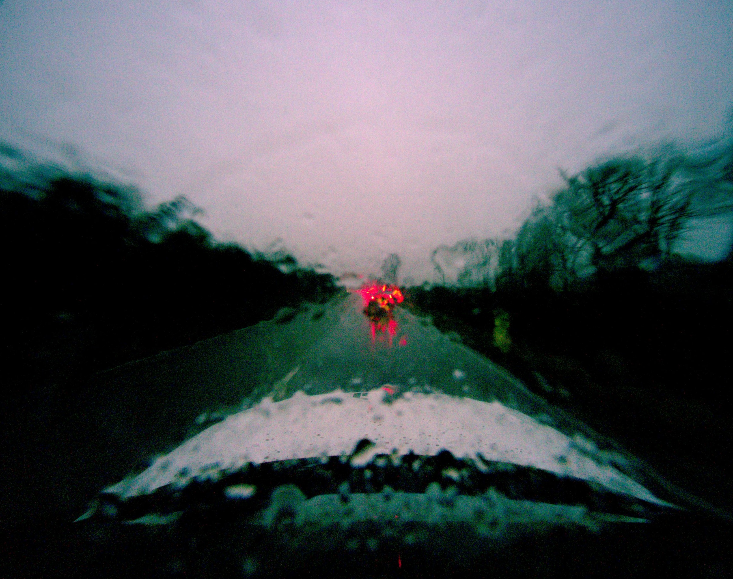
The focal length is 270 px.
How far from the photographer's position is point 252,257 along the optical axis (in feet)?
80.1

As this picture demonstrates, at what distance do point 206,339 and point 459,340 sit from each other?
7961 mm

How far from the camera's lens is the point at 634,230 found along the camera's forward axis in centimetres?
2579

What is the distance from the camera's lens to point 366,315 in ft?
55.4

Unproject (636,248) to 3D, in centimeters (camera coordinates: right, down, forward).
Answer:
(2368, -343, 2456)

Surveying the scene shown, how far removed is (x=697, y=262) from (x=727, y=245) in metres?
4.81

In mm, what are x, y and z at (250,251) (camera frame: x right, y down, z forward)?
(-10872, -3188, 24593)

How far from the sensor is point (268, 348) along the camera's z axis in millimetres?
7379

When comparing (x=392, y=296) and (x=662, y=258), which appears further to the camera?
(x=662, y=258)

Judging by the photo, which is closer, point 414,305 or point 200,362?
point 200,362

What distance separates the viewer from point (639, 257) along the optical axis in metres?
25.0

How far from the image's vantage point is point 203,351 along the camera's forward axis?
7.02 metres

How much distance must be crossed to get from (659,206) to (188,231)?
122 ft

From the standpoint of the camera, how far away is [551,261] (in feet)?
182

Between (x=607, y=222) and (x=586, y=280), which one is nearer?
(x=586, y=280)

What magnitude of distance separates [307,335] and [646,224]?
112ft

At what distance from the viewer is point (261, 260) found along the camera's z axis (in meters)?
30.8

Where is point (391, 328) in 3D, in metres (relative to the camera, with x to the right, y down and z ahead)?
(1.21, 2.43, 16.80)

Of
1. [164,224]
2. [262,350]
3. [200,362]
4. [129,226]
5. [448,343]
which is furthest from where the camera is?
[164,224]

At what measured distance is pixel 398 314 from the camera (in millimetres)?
16647

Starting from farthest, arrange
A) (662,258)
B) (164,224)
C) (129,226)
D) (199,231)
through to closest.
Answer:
1. (662,258)
2. (199,231)
3. (164,224)
4. (129,226)

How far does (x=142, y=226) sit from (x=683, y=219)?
4097 cm

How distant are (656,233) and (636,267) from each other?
10.7ft
